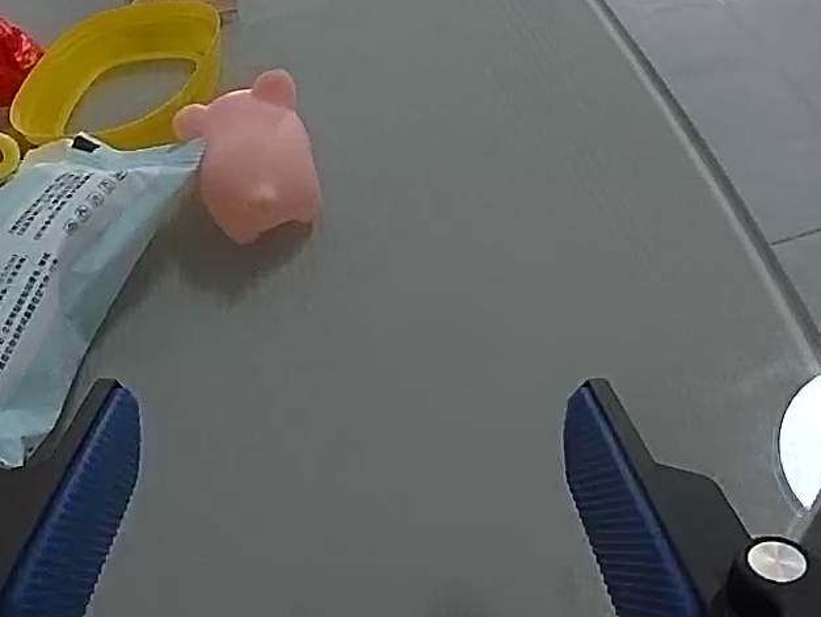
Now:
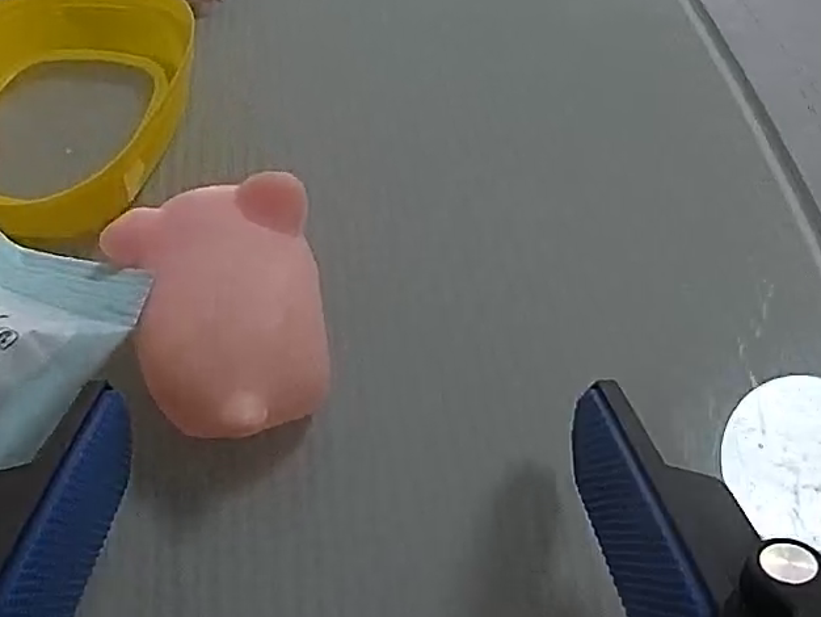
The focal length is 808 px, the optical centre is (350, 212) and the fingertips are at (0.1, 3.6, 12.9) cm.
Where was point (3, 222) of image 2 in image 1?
[105, 139]
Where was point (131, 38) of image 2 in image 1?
[175, 40]
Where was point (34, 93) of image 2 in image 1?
[111, 85]
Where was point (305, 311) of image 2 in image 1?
[298, 146]
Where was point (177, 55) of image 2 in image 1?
[208, 43]
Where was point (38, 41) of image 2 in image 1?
[110, 52]
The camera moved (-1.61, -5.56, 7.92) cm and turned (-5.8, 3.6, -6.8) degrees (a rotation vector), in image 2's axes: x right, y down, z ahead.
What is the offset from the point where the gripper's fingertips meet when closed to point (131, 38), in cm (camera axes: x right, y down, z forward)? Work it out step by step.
Match in image 1: (175, 40)
Lens distortion: small
Without the rotation = (175, 40) rotated by (5.8, -3.6, 6.8) degrees = (143, -75)
Parallax in y = -75 - 38 = -113 px
Pixels from centre = -75 - 212 = -287 px
Depth = (focal length * move down - pixels from centre * move ahead) / parallax = (808 * (-5.56) - (-287) * 7.92) / (-113) = (-4492.48 - (-2273.04)) / (-113) = -2219.44 / (-113) = 19.6 cm
Right of the camera ~ -5.5 cm
Down from the camera ~ -4.4 cm
From the fingertips = (right, down, depth) - fingertips = (-5.5, -4.4, 19.6) - (0.1, 3.6, 12.9) = (-5.6, -8.0, 6.7) cm
Would the fingertips close on that exact spot? no
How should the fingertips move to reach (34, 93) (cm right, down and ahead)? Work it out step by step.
Match in image 1: (111, 85)
Lens distortion: noticeable, but triangulation still works here
Without the rotation = (111, 85) rotated by (5.8, -3.6, 6.8) degrees = (71, -36)
Parallax in y = -36 - 93 = -129 px
Pixels from centre = -36 - 212 = -248 px
Depth = (focal length * move down - pixels from centre * move ahead) / parallax = (808 * (-5.56) - (-248) * 7.92) / (-129) = (-4492.48 - (-1964.16)) / (-129) = -2528.32 / (-129) = 19.6 cm
Right of the camera ~ -8.2 cm
Down from the camera ~ -3.1 cm
From the fingertips = (right, down, depth) - fingertips = (-8.2, -3.1, 19.6) - (0.1, 3.6, 12.9) = (-8.3, -6.7, 6.7) cm
Would the fingertips close on that exact spot? no
